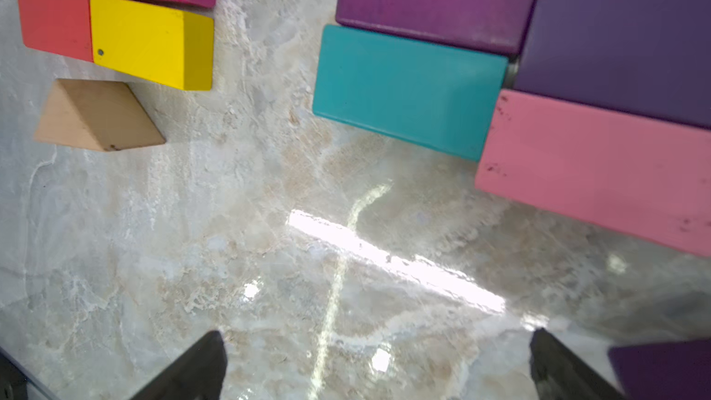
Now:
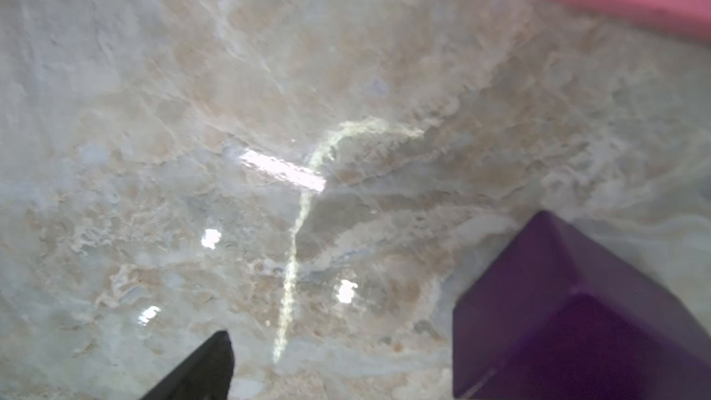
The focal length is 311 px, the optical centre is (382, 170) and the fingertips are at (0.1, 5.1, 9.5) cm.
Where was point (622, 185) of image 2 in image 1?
[602, 301]
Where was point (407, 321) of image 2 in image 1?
[442, 396]
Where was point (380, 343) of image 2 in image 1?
out of view
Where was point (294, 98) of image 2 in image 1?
[362, 219]
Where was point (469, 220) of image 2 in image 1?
[489, 317]
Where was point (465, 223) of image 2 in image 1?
[486, 319]
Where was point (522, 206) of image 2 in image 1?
[528, 310]
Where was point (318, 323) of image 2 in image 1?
[368, 390]
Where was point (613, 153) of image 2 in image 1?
[592, 277]
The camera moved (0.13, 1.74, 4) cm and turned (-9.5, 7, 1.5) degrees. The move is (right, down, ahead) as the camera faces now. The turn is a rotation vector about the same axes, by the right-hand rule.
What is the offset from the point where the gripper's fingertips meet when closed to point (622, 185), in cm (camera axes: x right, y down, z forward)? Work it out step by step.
In image 1: (602, 301)
Lens distortion: small
With the camera's turn undone = (602, 301) rotated by (9.5, -7, -1.5) degrees = (543, 232)
Disparity in x = 543 - 622 = -79 px
Pixels from centre = 543 - 382 = 161 px
Depth = (focal length * move right - pixels from centre * move ahead) / disparity = (311 * 0.13 - 161 * 4) / (-79) = (40.43 - 644) / (-79) = -603.57 / (-79) = 7.6 cm
Right of the camera = (x - centre x) * depth / focal length = (622 - 382) * 7.6 / 311 = 5.9 cm
Down from the camera = (y - centre y) * depth / focal length = (185 - 170) * 7.6 / 311 = 0.4 cm
Offset = (right, down, depth) - fingertips = (5.9, 0.4, 7.6) - (0.1, 5.1, 9.5) = (5.8, -4.7, -1.9) cm
Would the fingertips close on that exact spot? no
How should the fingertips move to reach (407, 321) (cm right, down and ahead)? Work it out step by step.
In image 1: (442, 396)
Lens distortion: small
With the camera's turn undone = (442, 396) rotated by (9.5, -7, -1.5) degrees = (404, 321)
Disparity in x = 404 - 407 = -3 px, too small to triangulate
Depth: about 10.8 cm
Right of the camera: about 0.9 cm
Down from the camera: about 4.9 cm
Offset = (right, down, depth) - fingertips = (0.9, 4.9, 10.8) - (0.1, 5.1, 9.5) = (0.8, -0.2, 1.3) cm
Would the fingertips close on that exact spot? maybe
